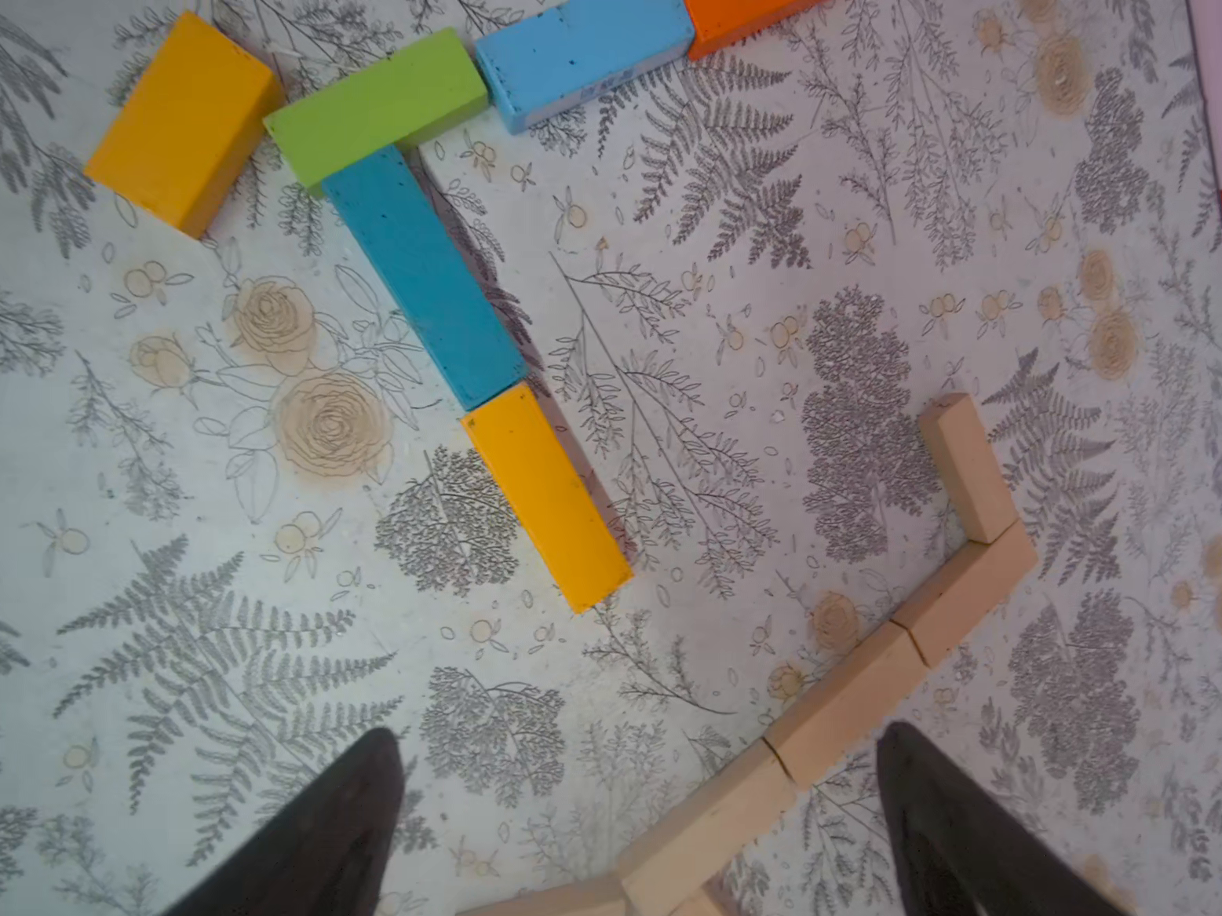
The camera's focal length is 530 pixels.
Camera-to-blue block near column 386, row 210 range? Answer: 19.4 centimetres
Camera-to-yellow block near column 171, row 155 range? Answer: 17.3 centimetres
7 centimetres wide hole, the blue block near column 386, row 210 pass or not Answer: yes
